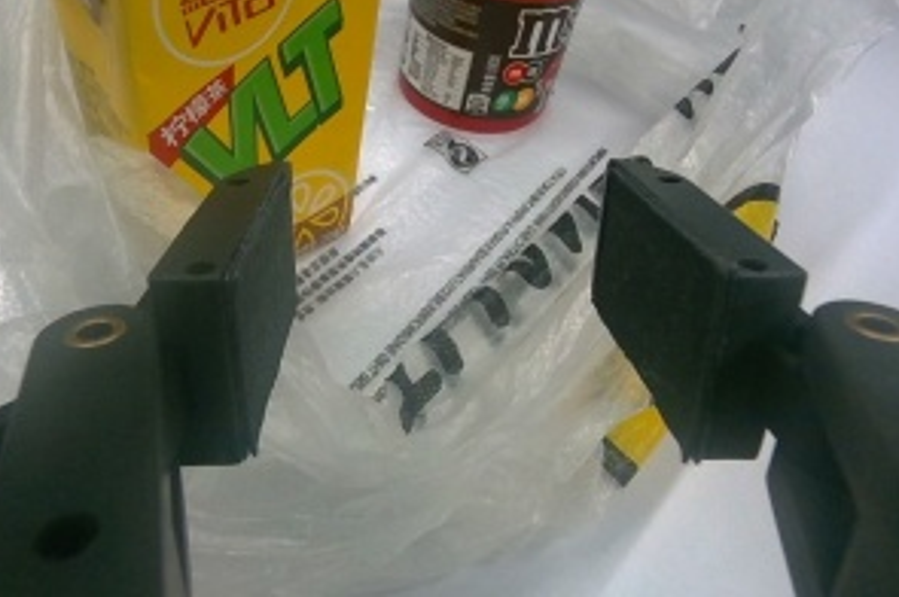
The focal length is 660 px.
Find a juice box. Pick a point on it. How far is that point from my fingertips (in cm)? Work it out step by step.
Where the fingertips would meet: pixel (434, 203), depth ≈ 10.8 cm
Juice box: pixel (217, 35), depth ≈ 13.7 cm
Forward = object depth − fingertip depth = 13.7 − 10.8 = 2.9 cm
Right of the fingertips ≈ -4.4 cm
Down from the fingertips ≈ -3.6 cm
Straight-line distance = √(forward² + right² + down²) = √(2.9² + (-4.4)² + (-3.6)²) = 6.4 cm
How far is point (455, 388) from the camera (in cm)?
14.2
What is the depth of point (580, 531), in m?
0.160
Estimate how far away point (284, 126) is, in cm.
16.8
